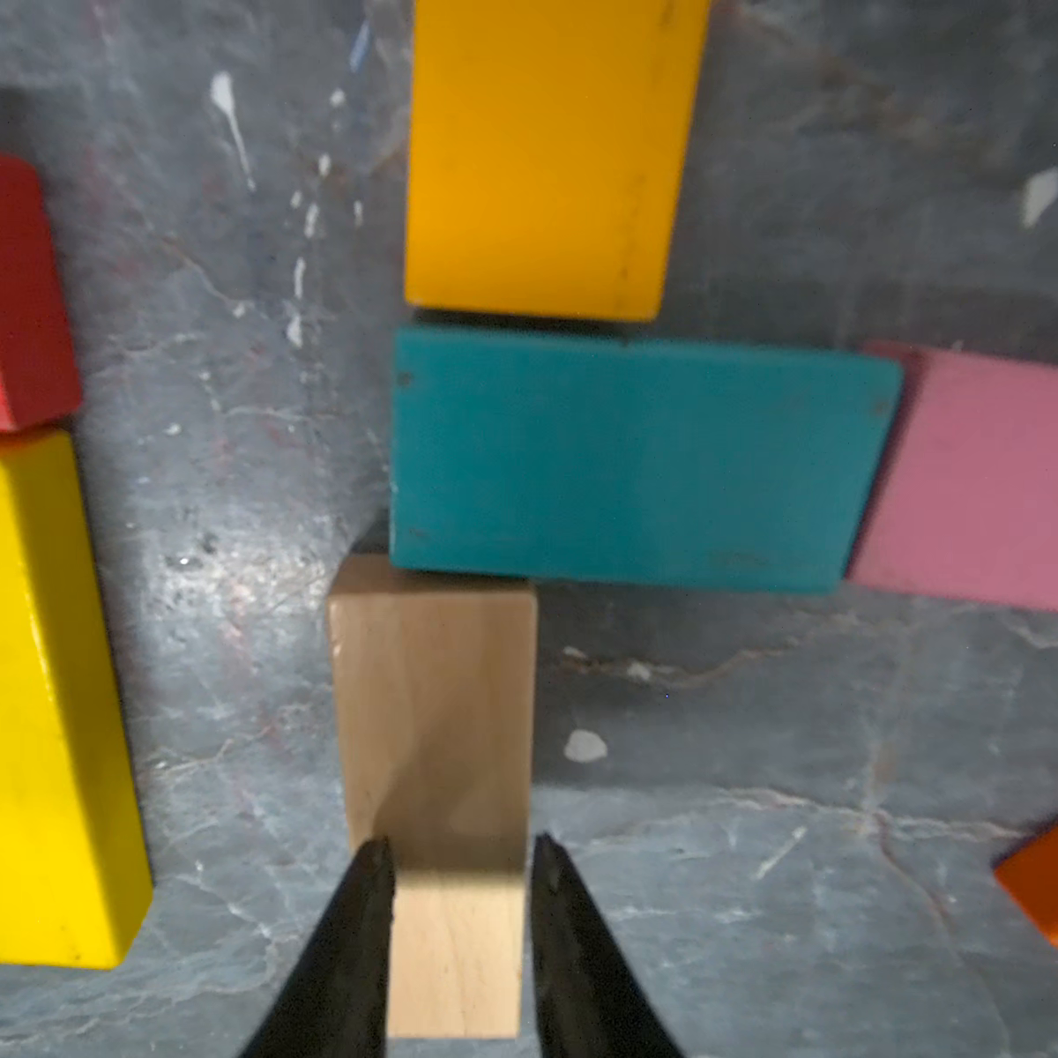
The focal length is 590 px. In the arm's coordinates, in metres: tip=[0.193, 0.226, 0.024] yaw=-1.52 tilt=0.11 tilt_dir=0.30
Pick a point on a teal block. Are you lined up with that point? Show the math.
Teal block: at (680, 465)
Spot straight below the gripper: (481, 868)
Offset right in the picture ≈ 0.024 m
Offset up in the picture ≈ 0.062 m
Picture right, in the arm's axes = (cos(yaw), sin(yaw)) = (cos(-1.52), sin(-1.52)) = (0.051, -0.999)
Picture up, in the arm's axes = (-sin(yaw), cos(yaw)) = (0.999, 0.051)
Move = offset right × picture right + offset up × picture up = 0.024 × (0.051, -0.999) + 0.062 × (0.999, 0.051) = (0.063, -0.021) m
Goal = tip + move = (0.193, 0.226) + (0.063, -0.021) = (0.256, 0.205) m
Distance to move = √(0.063² + (-0.021)²) = 0.066 m
Lined up (within 0.02 m)? 0.066 ≥ 0.02, so no
